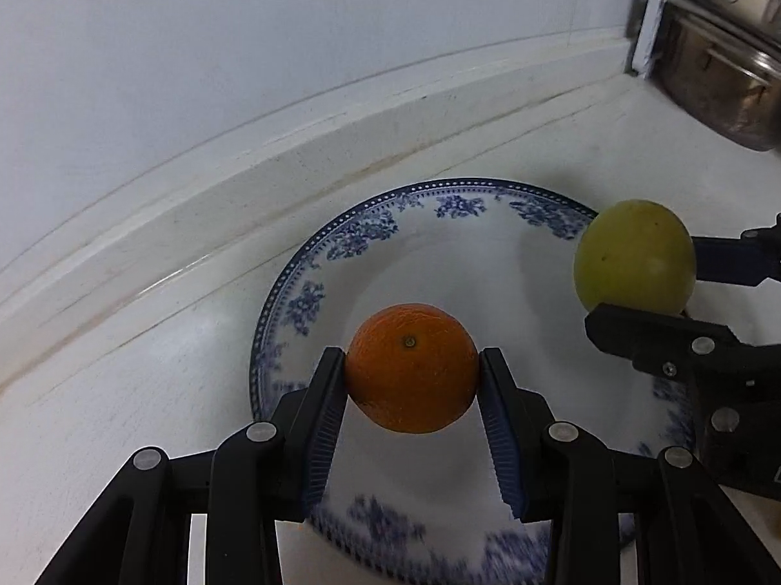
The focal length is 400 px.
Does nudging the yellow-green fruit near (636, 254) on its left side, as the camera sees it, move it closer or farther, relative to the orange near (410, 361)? Farther.
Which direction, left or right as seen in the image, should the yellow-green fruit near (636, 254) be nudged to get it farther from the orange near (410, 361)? Right.
